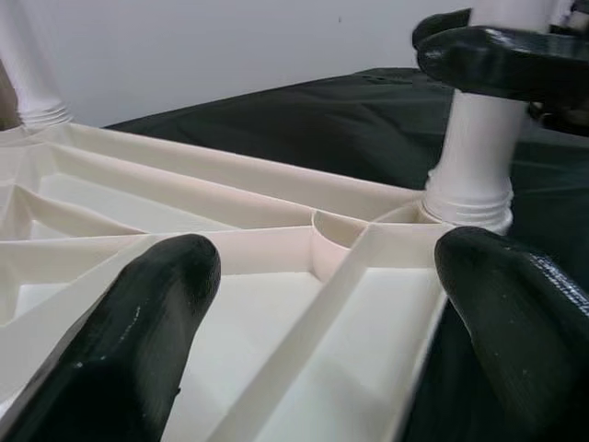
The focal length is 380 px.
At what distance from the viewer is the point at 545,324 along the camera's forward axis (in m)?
0.064

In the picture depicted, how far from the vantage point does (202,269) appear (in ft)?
0.287

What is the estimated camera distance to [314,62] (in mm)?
819

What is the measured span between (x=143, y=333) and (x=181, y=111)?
25.67 inches

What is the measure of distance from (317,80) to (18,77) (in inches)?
22.92

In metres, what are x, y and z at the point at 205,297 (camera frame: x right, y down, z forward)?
(-0.022, 0.018, 0.089)

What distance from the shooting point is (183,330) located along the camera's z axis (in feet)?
0.249

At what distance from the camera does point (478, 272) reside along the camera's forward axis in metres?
0.083

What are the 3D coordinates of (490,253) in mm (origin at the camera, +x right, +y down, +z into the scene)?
(42, 7, 80)

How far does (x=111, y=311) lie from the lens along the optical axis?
62 mm

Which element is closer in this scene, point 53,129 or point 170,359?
point 170,359

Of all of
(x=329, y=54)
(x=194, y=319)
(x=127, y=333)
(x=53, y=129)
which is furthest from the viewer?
(x=329, y=54)

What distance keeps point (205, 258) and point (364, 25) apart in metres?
0.904

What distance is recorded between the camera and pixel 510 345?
7.3 cm

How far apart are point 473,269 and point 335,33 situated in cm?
85.8

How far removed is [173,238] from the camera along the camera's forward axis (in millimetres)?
96

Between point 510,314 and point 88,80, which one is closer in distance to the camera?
point 510,314

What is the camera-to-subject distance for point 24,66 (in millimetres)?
398

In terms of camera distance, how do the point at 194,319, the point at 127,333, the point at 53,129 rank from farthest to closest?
the point at 53,129 → the point at 194,319 → the point at 127,333

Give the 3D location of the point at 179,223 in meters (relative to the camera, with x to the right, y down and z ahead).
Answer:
(-0.089, 0.002, 0.284)

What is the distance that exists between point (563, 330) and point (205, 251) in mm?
75

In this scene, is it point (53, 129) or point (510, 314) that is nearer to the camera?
point (510, 314)

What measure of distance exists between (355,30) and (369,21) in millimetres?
42
